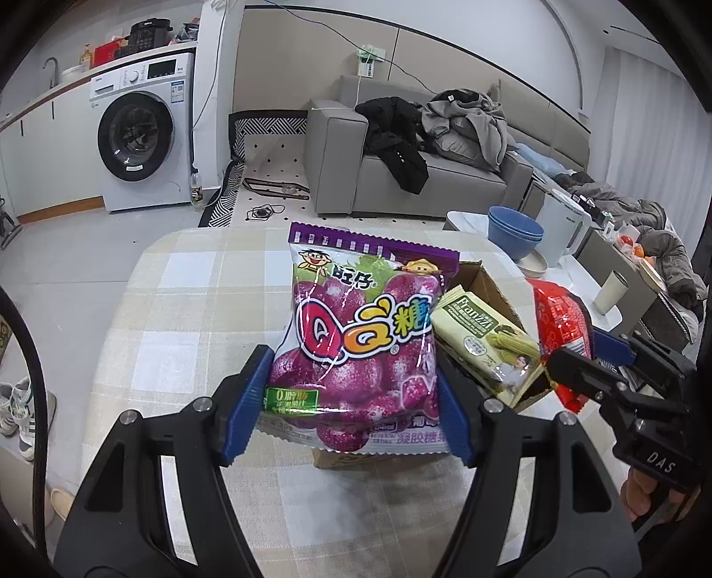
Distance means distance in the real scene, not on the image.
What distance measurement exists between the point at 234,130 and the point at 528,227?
2.164 metres

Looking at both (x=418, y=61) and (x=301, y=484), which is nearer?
(x=301, y=484)

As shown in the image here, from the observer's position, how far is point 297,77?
1.682 m

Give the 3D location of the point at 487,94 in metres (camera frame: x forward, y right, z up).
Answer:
(1.966, 1.342, 1.827)

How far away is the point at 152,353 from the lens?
291 mm

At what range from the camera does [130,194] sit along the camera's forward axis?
1395mm

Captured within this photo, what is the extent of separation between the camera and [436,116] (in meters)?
1.739

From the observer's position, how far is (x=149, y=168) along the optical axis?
1.292m

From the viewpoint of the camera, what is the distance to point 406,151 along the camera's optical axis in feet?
4.861

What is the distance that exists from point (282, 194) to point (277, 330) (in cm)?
160.7

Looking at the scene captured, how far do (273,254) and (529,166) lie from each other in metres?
2.166

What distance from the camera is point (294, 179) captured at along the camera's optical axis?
2017 mm

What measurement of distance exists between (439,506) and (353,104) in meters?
2.274

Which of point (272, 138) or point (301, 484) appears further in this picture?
point (272, 138)

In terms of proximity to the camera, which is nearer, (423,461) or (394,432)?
(394,432)

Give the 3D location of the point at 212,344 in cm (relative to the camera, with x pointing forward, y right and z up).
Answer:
(32.8, -18.5, -8.6)

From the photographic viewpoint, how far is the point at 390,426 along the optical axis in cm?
8.6

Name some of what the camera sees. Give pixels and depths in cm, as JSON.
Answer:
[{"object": "purple candy bag", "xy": [356, 337], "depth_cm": 9.6}]
